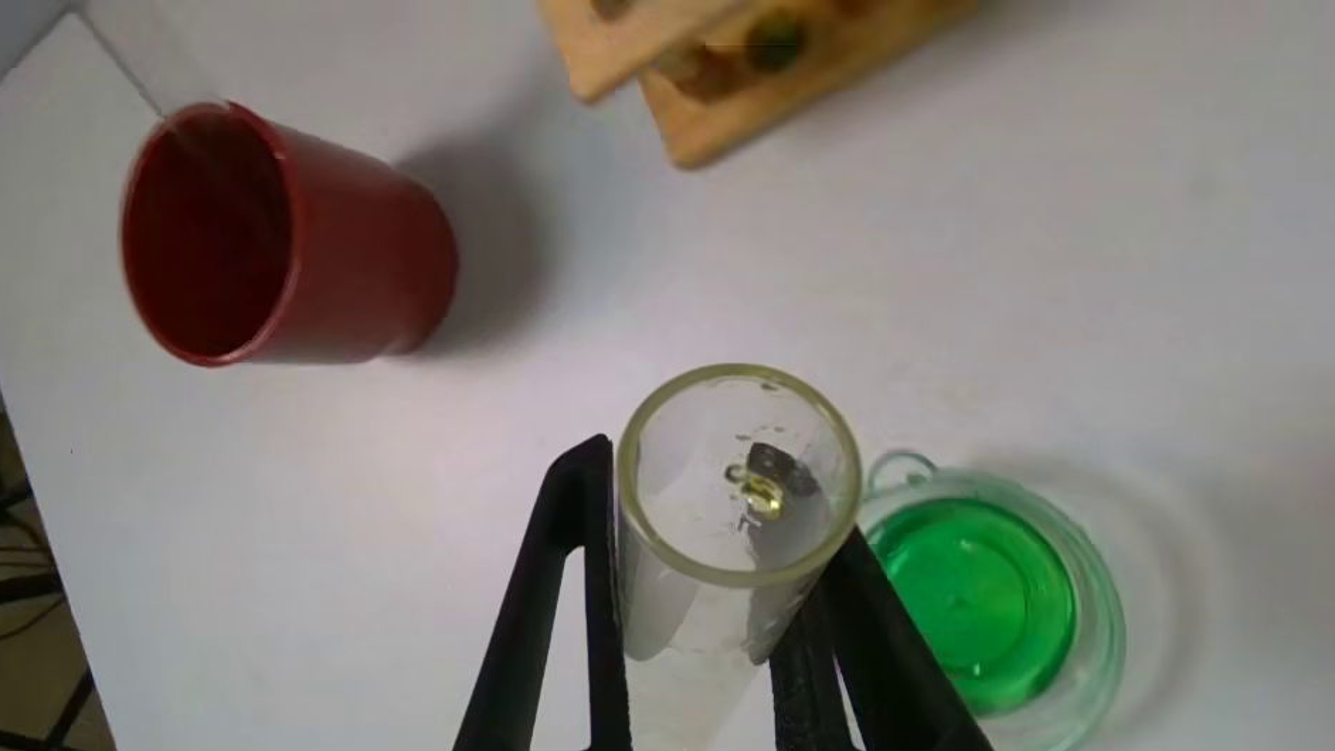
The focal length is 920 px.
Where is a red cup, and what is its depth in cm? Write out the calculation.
Pixel: (322, 295)
Endpoints: (122, 235), (452, 235)
Size in pixels = 452 - 122 = 330 px
True size ≈ 11.2 cm
Depth = focal length · true size / size in pixels = 920 · 11.2 / 330 = 31.2 cm
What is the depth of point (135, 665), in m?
0.466
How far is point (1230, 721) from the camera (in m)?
0.257
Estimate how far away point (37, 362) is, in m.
0.474
